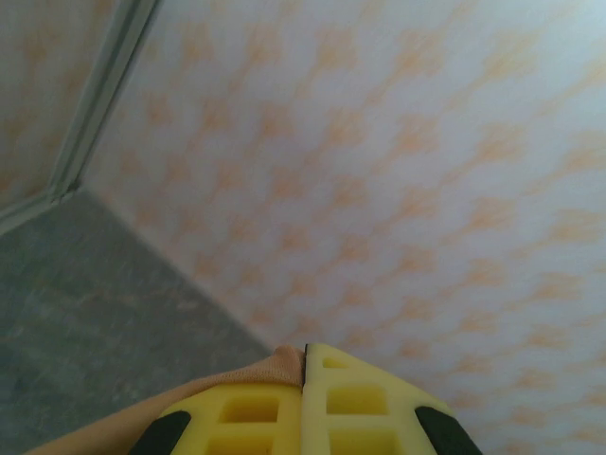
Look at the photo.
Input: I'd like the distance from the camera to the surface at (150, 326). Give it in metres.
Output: Approx. 0.602 metres.
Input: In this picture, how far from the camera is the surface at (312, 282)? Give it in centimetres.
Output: Approx. 63.3 centimetres.
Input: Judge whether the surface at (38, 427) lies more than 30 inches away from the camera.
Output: No.
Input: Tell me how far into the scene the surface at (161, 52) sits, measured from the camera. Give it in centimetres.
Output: Approx. 51.2 centimetres.
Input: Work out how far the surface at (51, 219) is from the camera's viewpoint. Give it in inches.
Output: Approx. 23.4 inches.
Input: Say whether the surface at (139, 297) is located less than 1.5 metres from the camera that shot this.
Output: Yes.
